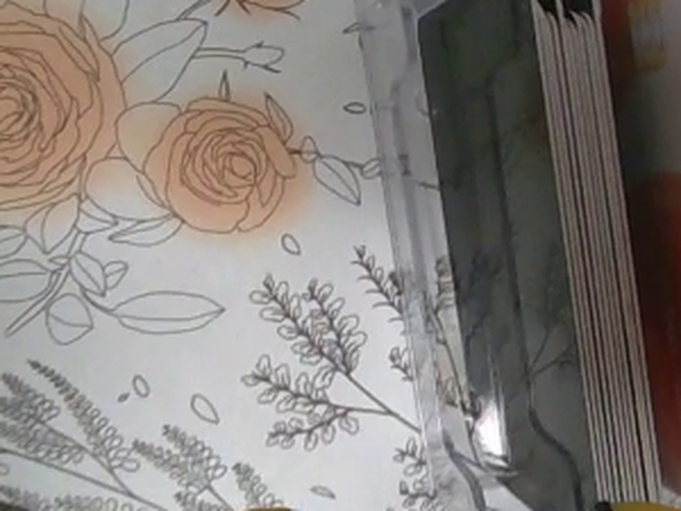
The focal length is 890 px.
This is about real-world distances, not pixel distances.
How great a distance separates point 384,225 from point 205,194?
3.6 centimetres

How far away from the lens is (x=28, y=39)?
174mm

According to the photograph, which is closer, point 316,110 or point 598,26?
point 598,26

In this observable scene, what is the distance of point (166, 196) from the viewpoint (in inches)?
7.00

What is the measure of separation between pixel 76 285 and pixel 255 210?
0.123 ft

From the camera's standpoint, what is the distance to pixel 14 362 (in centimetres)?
18.1

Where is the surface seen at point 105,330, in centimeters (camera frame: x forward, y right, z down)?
(18.0, -4.5, 1.4)

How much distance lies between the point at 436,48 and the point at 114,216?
7.1 cm

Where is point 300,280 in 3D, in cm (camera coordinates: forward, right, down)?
(18.0, -0.8, 0.5)

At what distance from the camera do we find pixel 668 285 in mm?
131

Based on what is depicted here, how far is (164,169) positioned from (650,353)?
3.84 inches

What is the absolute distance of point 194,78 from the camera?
0.575 ft

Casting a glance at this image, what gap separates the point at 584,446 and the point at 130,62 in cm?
11.0

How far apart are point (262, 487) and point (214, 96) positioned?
79mm

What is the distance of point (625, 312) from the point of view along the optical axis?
125 mm

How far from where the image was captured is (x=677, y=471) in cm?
13.7

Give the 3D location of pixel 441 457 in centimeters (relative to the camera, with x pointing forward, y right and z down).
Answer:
(18.4, 2.1, 4.2)

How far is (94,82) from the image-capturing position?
17.5 centimetres

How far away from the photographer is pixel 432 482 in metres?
0.185

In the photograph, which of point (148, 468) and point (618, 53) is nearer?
point (618, 53)

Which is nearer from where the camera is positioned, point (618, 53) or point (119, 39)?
point (618, 53)
